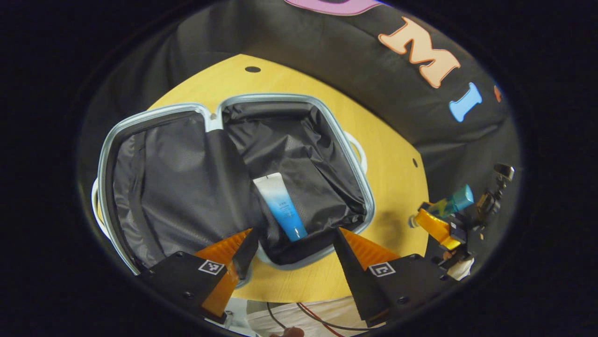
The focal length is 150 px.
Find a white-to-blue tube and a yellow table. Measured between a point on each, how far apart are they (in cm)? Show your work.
White-to-blue tube: at (280, 203), depth ≈ 23.2 cm
Yellow table: at (392, 154), depth ≈ 52.1 cm
Difference across the image ≈ 43.5 cm
Depth difference = 52.1 − 23.2 = 28.9 cm
Straight-line distance = √(difference across the image² + depth difference²) = √(43.5² + 28.9²) = 52.2 cm
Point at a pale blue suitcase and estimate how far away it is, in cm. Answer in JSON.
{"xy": [355, 173], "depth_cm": 28.2}
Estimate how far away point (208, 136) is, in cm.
17.3
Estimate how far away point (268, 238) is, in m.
0.21
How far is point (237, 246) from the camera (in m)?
0.10
